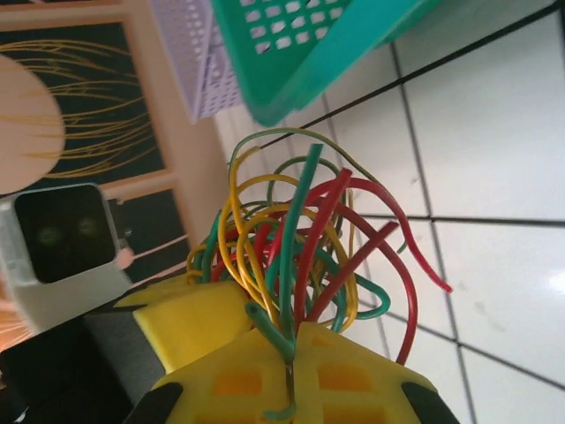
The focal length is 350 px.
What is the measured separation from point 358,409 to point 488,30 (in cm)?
19.9

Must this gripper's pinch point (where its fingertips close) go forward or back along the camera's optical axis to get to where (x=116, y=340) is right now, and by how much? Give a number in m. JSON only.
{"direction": "forward", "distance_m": 0.036}

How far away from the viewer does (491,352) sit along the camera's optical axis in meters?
0.24

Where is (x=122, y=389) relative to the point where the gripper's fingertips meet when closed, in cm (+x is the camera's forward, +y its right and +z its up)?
(5.2, -6.9, -3.8)

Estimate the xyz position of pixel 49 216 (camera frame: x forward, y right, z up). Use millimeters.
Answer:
(155, -105, -1)

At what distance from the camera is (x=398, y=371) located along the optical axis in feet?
0.22

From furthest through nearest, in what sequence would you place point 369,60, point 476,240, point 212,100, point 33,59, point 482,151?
point 33,59
point 212,100
point 369,60
point 476,240
point 482,151

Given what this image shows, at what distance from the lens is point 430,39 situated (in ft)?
0.69

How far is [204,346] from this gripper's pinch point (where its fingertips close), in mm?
38

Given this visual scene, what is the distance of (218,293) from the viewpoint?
0.399 ft

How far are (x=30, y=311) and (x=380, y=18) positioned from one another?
0.18m

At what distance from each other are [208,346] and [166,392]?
5.8 cm

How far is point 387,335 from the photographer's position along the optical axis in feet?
1.17

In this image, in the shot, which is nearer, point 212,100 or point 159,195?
point 212,100

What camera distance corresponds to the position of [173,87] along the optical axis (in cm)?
74.0

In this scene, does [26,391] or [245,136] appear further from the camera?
[245,136]

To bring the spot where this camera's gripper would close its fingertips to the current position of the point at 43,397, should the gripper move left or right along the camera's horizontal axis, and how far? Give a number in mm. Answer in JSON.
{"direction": "left", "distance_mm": 93}

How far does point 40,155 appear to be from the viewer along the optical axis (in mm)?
658

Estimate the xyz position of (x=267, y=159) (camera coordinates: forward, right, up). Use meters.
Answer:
(0.505, -0.021, 0.081)

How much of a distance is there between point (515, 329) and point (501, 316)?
1.0 cm

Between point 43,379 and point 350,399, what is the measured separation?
0.13 m

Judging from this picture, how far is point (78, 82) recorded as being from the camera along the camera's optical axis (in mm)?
677

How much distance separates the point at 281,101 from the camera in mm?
181

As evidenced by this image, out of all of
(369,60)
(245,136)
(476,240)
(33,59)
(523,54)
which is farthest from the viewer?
(33,59)

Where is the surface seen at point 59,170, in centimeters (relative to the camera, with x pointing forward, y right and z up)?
(67.0, -43.2, 8.8)

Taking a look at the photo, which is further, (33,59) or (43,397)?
(33,59)

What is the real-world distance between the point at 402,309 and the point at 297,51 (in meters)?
0.24
